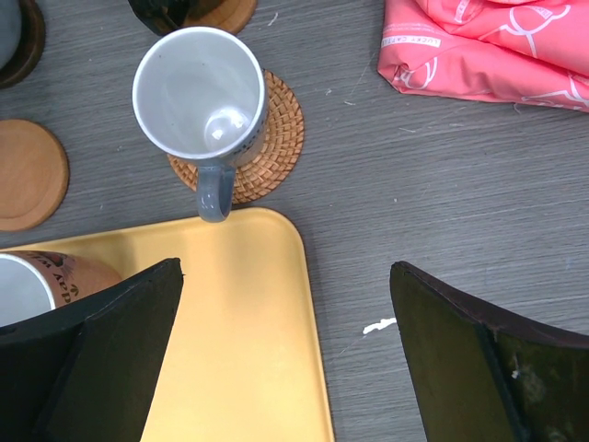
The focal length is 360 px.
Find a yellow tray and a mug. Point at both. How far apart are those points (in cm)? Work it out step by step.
Yellow tray: pixel (242, 379), depth ≈ 27.0 cm
Mug: pixel (199, 83), depth ≈ 22.8 cm
Offset in the image plane ≈ 20.7 cm
Depth offset = 27.0 - 22.8 = 4.2 cm
Straight-line distance = sqrt(offset in the image plane^2 + depth offset^2) = sqrt(20.7^2 + 4.2^2) = 21.1 cm
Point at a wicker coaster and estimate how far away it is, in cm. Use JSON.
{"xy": [259, 177], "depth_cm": 27.0}
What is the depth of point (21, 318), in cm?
23.6
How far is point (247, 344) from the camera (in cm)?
27.0
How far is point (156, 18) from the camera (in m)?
0.194
